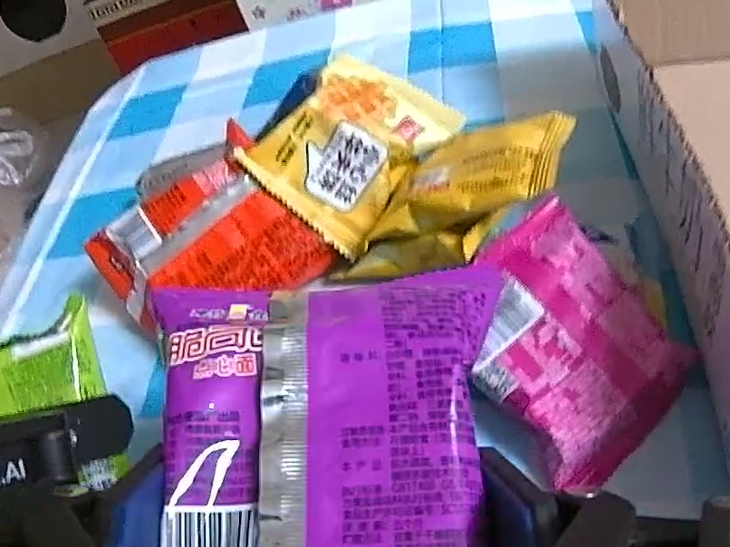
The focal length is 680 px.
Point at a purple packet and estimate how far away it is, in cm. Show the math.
Position in the image: (374, 518)
Endpoints: (260, 454), (478, 459)
Size in pixels = sqrt((478 - 260)^2 + (459 - 454)^2) = 218 px
Real size ≈ 3.9 cm
Distance = focal length * real size / size in pixels = 680 * 3.9 / 218 = 12.2 cm
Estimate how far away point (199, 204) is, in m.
0.290
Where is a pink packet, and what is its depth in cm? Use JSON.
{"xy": [575, 359], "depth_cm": 21.2}
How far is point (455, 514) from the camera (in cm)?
11.1
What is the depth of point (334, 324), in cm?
13.4
